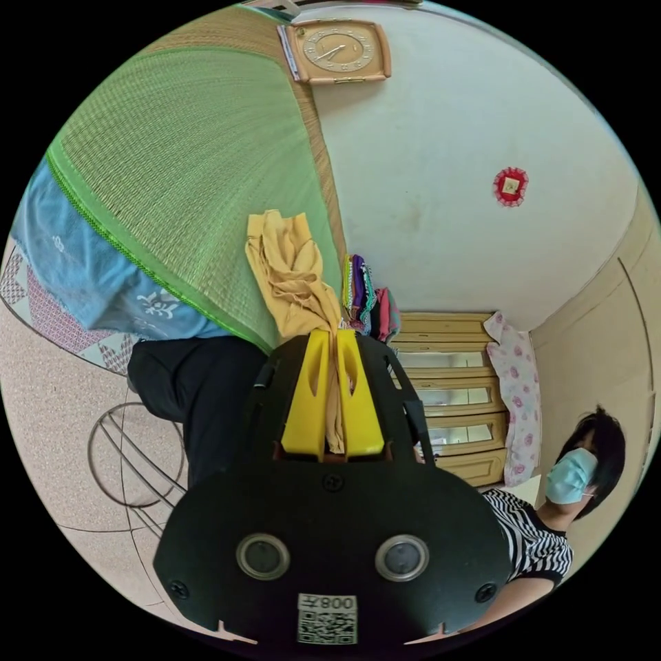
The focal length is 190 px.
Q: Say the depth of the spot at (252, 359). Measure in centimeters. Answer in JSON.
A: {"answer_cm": 21}
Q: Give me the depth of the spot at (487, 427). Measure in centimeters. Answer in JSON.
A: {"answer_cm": 114}
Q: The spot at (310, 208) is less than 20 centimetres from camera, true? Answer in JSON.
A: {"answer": false}
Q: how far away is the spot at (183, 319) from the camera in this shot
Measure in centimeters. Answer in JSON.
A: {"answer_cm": 16}
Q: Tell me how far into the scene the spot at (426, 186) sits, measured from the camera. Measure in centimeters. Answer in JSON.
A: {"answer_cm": 64}
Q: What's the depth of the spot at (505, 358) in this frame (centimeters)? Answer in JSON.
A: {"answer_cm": 123}
